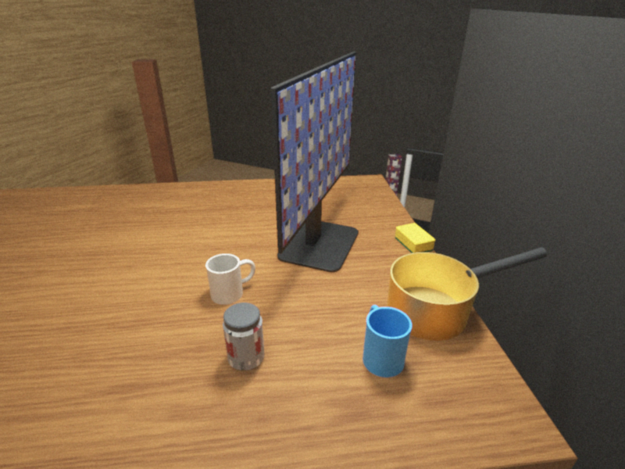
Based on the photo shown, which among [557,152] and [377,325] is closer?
[377,325]

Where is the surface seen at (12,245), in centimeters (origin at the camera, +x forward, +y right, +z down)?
(103.9, -79.2, 3.0)

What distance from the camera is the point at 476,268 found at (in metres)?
0.809

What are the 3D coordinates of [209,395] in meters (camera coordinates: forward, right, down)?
(0.657, -0.171, 0.269)

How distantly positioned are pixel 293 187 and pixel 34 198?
3.286 feet

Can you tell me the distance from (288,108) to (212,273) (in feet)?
1.203

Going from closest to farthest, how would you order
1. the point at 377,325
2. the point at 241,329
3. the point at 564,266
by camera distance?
the point at 241,329 < the point at 377,325 < the point at 564,266

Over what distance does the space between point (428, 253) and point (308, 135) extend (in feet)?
1.182

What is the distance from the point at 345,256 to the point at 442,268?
241 mm

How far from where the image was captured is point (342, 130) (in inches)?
41.17

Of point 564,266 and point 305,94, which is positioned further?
point 564,266

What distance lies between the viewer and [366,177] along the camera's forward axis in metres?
1.452

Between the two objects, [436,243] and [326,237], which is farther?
[436,243]

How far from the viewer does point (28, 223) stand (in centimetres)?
113.8

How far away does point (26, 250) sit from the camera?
1021mm

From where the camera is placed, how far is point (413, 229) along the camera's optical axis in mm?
1061

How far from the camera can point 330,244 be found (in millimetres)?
1043

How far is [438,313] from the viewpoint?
729mm

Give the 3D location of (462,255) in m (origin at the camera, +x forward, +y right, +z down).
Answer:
(1.374, 0.522, 0.075)

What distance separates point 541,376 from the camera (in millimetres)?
993

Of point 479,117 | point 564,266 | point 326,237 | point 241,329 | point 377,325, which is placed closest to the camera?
point 241,329

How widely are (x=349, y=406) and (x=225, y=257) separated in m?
0.409

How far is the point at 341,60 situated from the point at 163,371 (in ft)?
2.513
